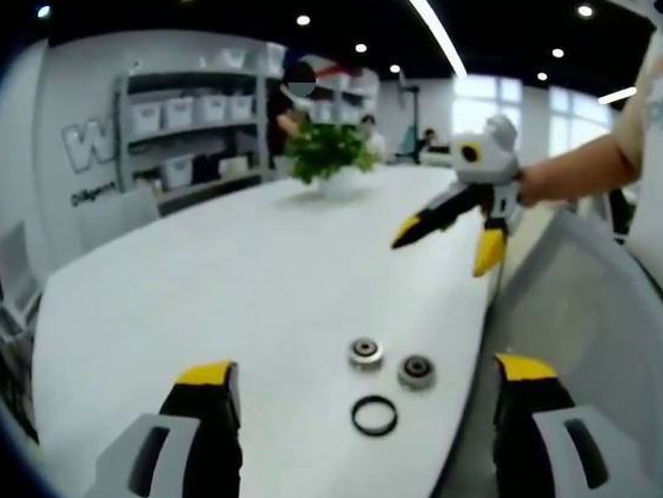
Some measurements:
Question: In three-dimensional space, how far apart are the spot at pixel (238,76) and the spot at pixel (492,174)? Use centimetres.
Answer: 261.9 centimetres

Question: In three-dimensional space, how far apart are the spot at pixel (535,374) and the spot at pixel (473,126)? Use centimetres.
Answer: 493.8 centimetres

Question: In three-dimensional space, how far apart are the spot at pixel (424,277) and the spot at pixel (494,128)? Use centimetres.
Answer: 28.7 centimetres

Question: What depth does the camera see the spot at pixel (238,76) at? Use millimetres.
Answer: 1970 millimetres

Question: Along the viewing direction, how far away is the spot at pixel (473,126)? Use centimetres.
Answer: 370.0 centimetres

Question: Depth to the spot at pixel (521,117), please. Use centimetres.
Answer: 314.1 centimetres

